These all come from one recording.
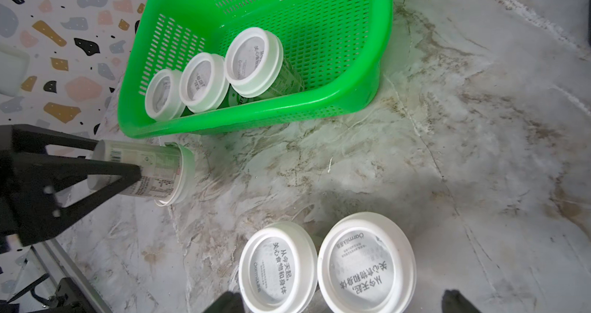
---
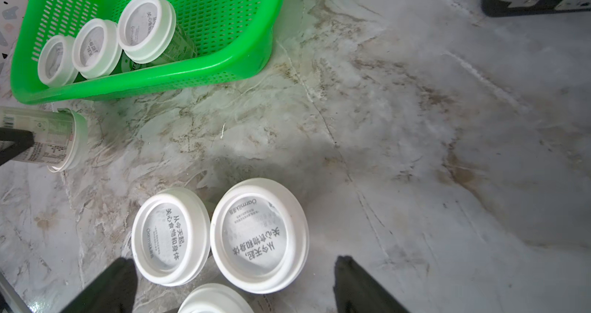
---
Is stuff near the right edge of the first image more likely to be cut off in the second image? no
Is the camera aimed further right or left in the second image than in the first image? right
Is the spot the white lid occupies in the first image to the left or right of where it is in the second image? right
